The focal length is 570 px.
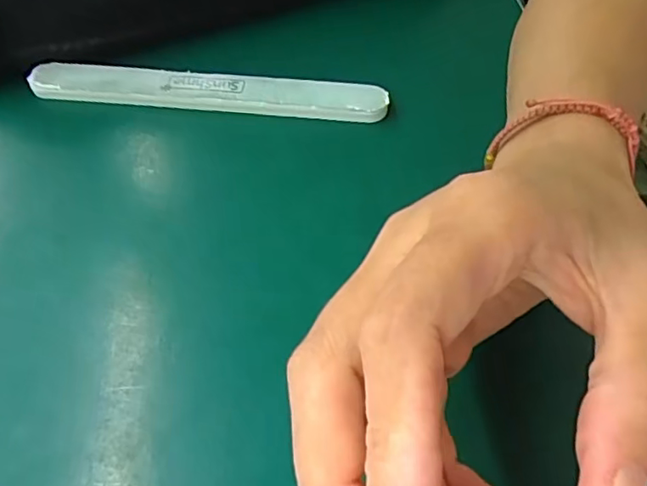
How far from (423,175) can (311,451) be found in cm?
20.8

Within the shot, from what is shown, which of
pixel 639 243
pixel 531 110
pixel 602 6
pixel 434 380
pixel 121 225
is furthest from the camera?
pixel 121 225

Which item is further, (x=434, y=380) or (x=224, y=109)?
(x=224, y=109)

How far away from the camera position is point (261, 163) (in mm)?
296

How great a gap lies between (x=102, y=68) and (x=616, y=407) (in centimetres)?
26.8

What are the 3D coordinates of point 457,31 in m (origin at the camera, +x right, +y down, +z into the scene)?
(0.079, -0.125, 0.339)

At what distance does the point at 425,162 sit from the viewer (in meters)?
0.297

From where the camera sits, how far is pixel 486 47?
337mm

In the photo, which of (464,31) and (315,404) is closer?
(315,404)

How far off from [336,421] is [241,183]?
0.202 metres

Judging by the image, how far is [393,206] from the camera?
12.26 inches

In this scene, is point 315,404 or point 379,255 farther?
point 379,255

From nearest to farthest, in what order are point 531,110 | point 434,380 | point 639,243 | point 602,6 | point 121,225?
point 434,380
point 639,243
point 531,110
point 602,6
point 121,225

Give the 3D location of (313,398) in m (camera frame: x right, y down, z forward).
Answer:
(-0.002, 0.033, 0.123)

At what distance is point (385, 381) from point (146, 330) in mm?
251

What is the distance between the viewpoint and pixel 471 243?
123 mm

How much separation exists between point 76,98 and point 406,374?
241 mm

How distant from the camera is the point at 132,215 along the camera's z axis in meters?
0.317

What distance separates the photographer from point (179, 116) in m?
0.282

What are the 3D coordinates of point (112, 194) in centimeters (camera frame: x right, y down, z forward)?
(-11.5, -2.7, 31.1)

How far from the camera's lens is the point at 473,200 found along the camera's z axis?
0.132m

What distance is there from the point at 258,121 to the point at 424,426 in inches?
8.05

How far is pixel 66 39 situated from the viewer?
28.3 cm
